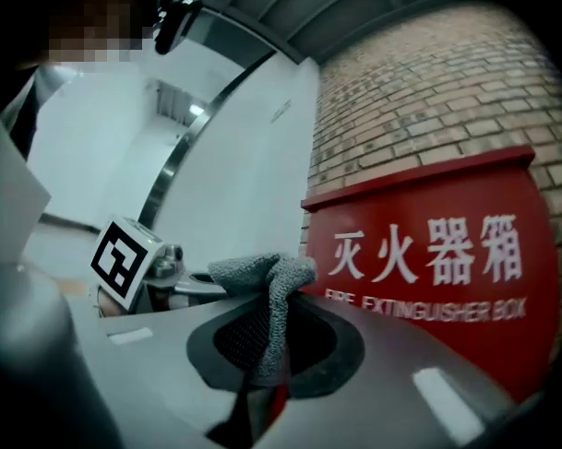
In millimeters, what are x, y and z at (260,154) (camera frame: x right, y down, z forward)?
(-96, -331, 617)

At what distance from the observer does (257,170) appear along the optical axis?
0.58 meters

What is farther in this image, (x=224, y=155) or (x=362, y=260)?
(x=224, y=155)

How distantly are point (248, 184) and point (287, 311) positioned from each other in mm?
565

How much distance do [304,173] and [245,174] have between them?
0.900 feet

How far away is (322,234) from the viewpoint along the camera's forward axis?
8.66 inches

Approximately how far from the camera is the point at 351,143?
47.5cm

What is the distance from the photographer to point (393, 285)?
0.392 ft

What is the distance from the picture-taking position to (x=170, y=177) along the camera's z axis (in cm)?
41.9

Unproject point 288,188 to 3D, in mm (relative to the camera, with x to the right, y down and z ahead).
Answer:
(31, -152, 578)

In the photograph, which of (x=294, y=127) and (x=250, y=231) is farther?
(x=294, y=127)

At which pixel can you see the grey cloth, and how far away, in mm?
(261,267), 99 mm

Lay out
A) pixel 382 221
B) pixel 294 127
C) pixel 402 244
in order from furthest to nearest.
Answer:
1. pixel 294 127
2. pixel 382 221
3. pixel 402 244

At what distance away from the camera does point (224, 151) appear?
55.2 centimetres

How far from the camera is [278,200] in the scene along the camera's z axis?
0.55 meters

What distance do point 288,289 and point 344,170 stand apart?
19.79 inches

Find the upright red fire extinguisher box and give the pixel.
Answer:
[431, 258]

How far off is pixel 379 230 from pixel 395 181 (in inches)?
2.55

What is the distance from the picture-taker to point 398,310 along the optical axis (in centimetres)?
10.6
